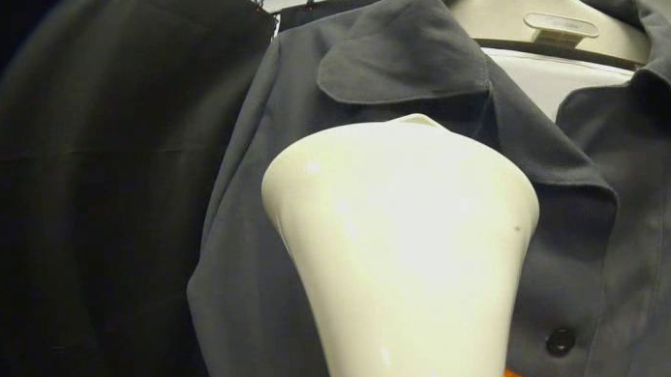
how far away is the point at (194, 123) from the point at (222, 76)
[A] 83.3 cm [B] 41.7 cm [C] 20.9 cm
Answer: [C] 20.9 cm
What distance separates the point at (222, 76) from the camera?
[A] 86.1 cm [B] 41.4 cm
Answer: [A] 86.1 cm
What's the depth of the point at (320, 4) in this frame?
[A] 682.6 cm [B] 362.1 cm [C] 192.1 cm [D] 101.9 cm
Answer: [D] 101.9 cm
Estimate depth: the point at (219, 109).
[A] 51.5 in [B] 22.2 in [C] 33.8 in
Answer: [C] 33.8 in
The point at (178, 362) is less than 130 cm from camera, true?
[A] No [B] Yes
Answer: [B] Yes
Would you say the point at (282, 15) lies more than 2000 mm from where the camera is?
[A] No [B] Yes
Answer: [A] No
